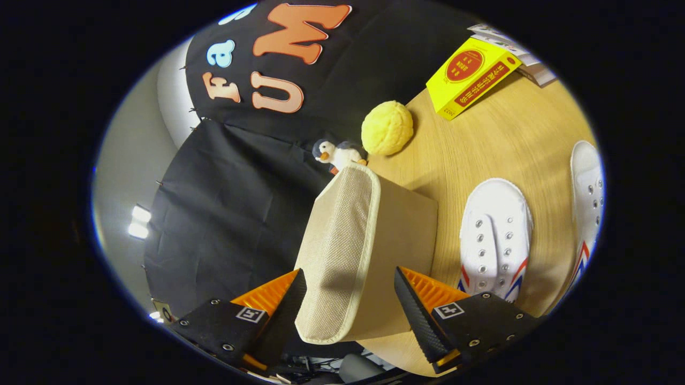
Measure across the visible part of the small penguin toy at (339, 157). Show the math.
Actual size: about 19.5 cm
Endpoints: (313, 154), (365, 160)
Size in the image = sqrt((365 - 313)^2 + (160 - 154)^2) = 52 px
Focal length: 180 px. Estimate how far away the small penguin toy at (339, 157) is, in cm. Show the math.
Depth = focal length * actual size / size in the image = 180 * 19.5 / 52 = 67.5 cm
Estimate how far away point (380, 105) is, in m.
0.411
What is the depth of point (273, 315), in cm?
7.0
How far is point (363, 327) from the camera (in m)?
0.147
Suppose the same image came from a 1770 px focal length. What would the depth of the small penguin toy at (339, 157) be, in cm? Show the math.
Depth = focal length * actual size / size in the image = 1770 * 19.5 / 52 = 663.8 cm
